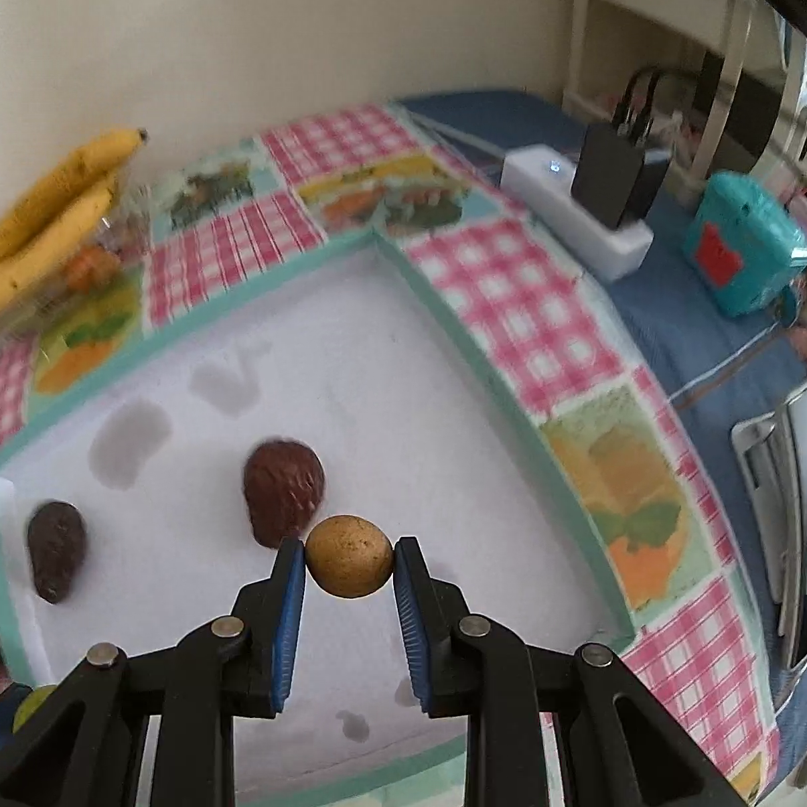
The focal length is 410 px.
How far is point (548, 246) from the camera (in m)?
0.205
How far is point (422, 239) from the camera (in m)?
0.218
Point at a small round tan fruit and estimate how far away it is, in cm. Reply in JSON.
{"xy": [348, 555], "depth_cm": 11.0}
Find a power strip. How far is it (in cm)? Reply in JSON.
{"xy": [574, 212], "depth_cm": 19.4}
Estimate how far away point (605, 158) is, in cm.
14.9
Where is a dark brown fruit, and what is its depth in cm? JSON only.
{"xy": [283, 491], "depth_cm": 15.3}
